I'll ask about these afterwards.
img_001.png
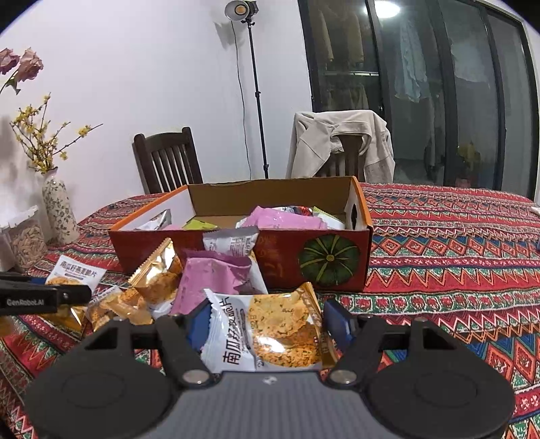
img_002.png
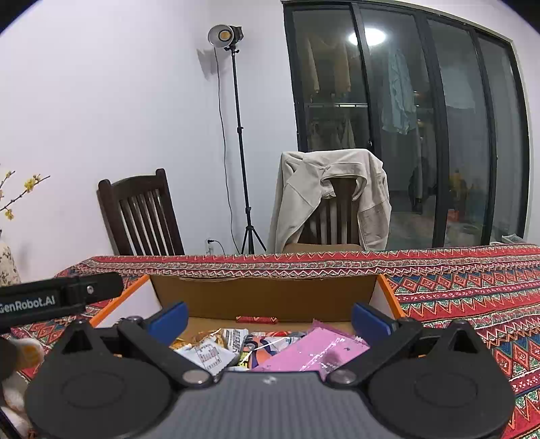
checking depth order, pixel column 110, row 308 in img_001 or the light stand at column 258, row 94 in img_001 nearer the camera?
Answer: Pixel column 110, row 308 in img_001.
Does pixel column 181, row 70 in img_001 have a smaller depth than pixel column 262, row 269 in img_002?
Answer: No.
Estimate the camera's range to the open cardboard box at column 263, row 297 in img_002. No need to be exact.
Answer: 12 inches.
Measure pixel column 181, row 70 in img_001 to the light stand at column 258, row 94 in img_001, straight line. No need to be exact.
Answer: 27 inches.
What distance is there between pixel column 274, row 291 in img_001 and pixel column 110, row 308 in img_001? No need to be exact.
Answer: 7 inches.
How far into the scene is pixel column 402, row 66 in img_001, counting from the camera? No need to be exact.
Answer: 65 inches.
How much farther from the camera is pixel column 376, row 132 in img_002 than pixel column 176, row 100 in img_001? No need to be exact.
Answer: 24 inches.
